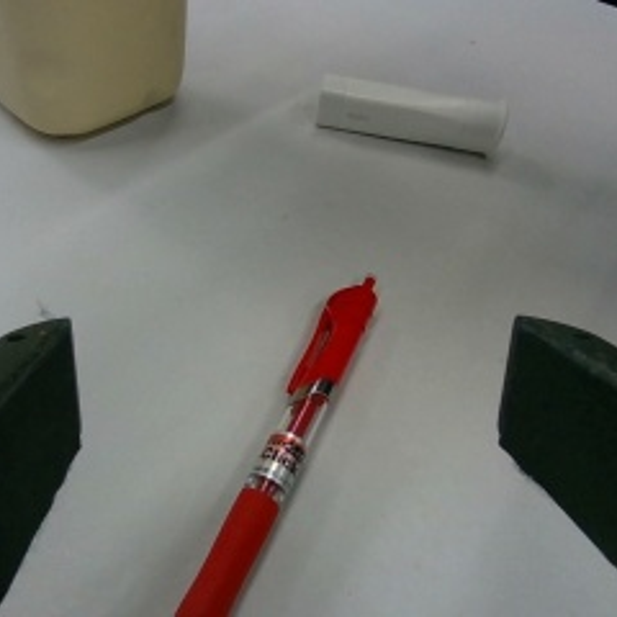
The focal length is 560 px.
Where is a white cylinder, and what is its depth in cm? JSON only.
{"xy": [415, 109], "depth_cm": 26.6}
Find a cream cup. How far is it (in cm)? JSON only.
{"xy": [68, 57], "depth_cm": 21.5}
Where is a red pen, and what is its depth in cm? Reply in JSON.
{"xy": [294, 438], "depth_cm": 16.0}
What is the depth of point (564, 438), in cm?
8.3
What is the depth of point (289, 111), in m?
0.290
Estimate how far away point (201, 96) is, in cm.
29.1
